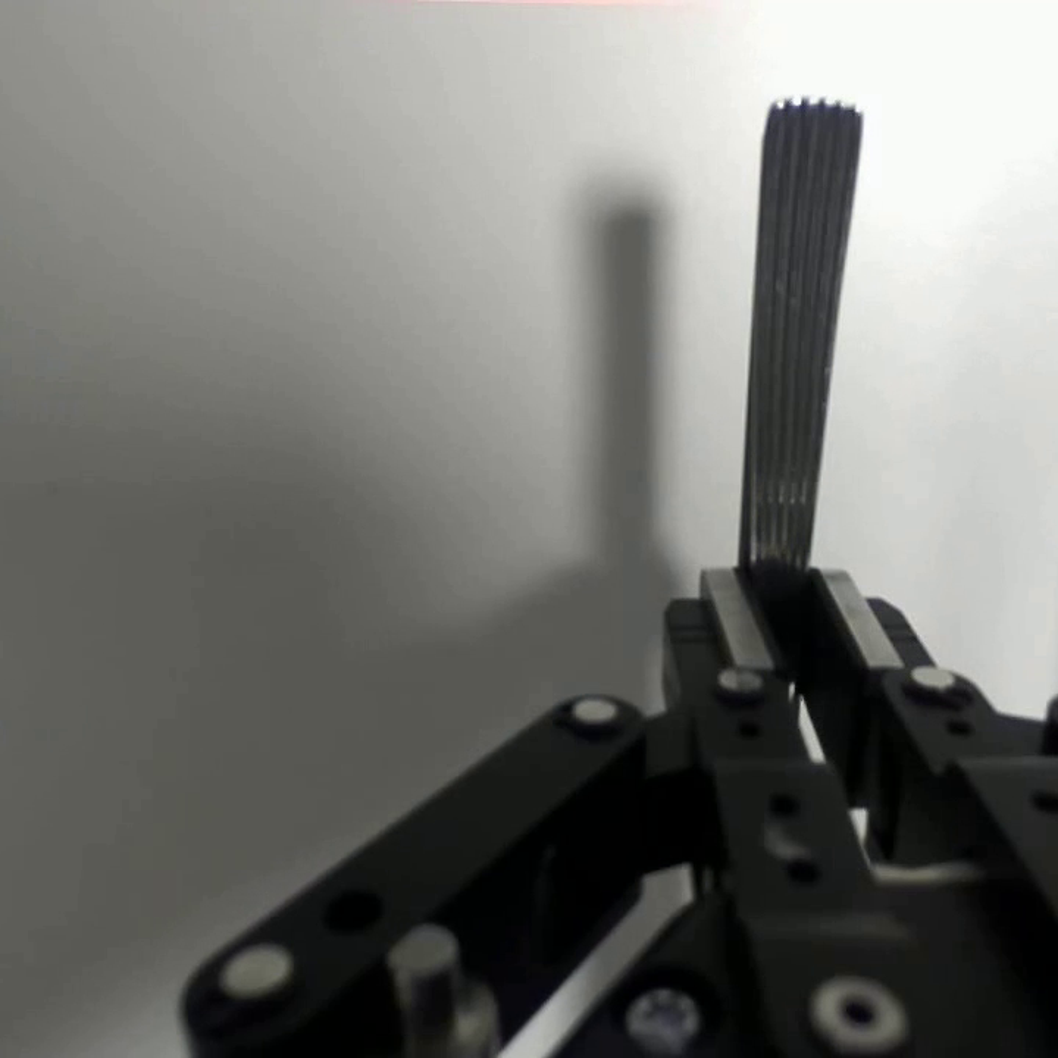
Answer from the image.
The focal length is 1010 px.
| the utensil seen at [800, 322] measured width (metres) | 0.012 |
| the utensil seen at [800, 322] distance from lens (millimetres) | 148 |
